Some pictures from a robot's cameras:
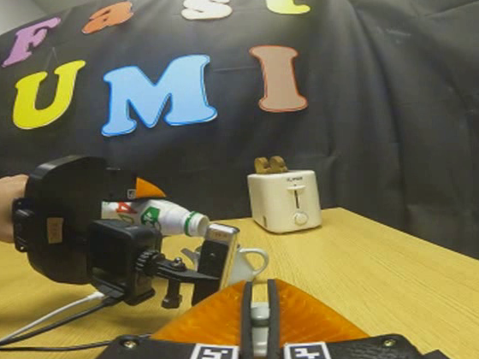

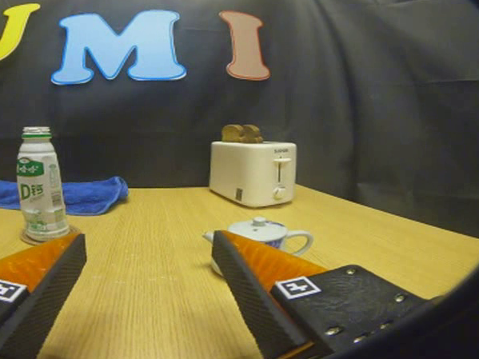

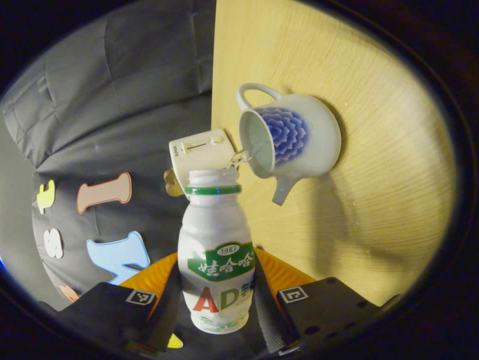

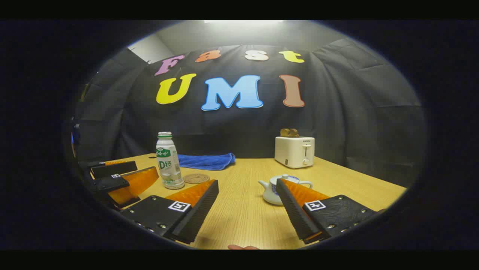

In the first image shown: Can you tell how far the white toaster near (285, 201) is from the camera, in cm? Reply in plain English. The white toaster near (285, 201) lies at roughly 57.9 centimeters from the camera.
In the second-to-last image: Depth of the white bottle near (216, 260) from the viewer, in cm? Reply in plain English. The estimated depth of the white bottle near (216, 260) from the camera is 8.6 centimeters.
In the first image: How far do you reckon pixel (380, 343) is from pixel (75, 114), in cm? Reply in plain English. The direct distance between pixel (380, 343) and pixel (75, 114) works out to 95.7 centimeters.
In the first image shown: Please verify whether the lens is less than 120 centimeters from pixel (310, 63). yes
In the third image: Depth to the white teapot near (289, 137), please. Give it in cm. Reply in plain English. From where the picture was taken, the white teapot near (289, 137) is about 10.1 centimeters away.
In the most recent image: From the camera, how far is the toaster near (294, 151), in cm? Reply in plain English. The camera is separated from the toaster near (294, 151) by 44.8 centimeters.
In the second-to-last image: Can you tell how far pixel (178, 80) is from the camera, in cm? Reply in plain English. The depth of pixel (178, 80) is 46.6 centimeters.
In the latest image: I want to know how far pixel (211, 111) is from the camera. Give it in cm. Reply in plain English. The camera is separated from pixel (211, 111) by 67.4 centimeters.
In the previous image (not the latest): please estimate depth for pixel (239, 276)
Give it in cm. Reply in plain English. In camera coordinates, pixel (239, 276) has a depth of 9.1 centimeters.
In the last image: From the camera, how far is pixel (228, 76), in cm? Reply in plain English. The estimated depth of pixel (228, 76) from the camera is 70.1 centimeters.
